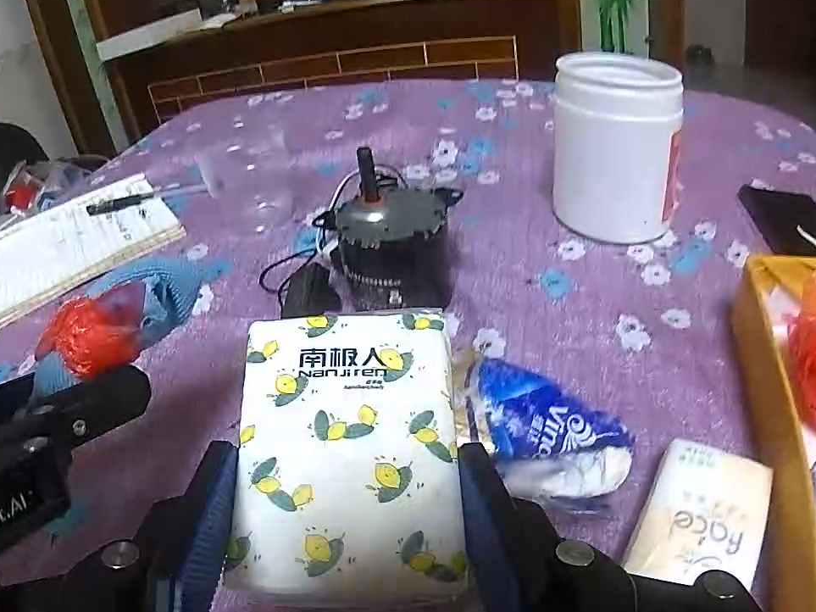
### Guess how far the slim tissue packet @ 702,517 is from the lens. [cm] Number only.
13.4

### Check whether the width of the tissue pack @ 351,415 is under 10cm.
Yep

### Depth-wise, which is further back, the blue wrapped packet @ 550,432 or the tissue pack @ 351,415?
blue wrapped packet

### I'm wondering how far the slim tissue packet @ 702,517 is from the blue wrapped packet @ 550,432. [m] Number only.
0.065

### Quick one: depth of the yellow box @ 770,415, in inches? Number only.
6.0

